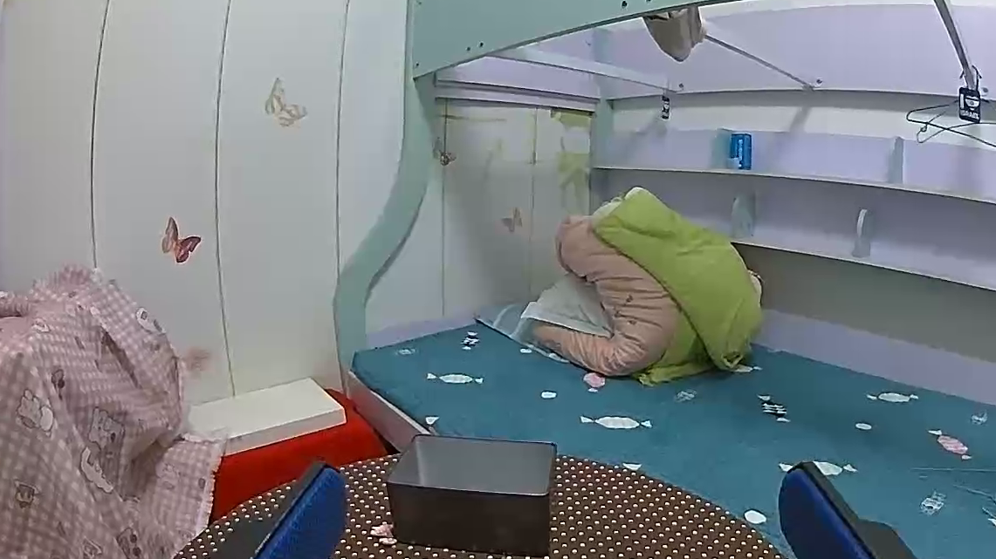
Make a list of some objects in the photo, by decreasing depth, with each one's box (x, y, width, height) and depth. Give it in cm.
1. blue can: [729, 133, 23, 37]; 173.3 cm
2. green blanket: [593, 189, 168, 195]; 153.7 cm
3. dark gray box: [387, 434, 169, 122]; 42.6 cm

